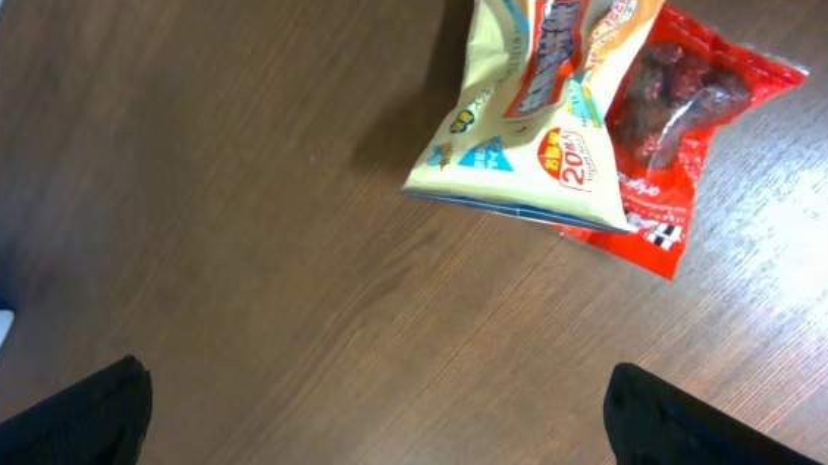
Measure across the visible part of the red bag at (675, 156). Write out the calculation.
Real span ≈ 14.4 cm
Edges: (625, 257), (731, 46)
Span in the image = √((731 − 625)² + (257 − 46)²) = 236 px
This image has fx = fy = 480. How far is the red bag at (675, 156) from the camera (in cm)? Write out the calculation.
Depth = focal length × real span ÷ span in the image = 480 × 14.4 ÷ 236 = 29.3 cm
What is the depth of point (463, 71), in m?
0.356
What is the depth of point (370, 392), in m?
0.407
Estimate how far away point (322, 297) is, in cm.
40.2
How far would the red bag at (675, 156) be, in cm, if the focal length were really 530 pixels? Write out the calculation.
Depth = focal length × real span ÷ span in the image = 530 × 14.4 ÷ 236 = 32.3 cm
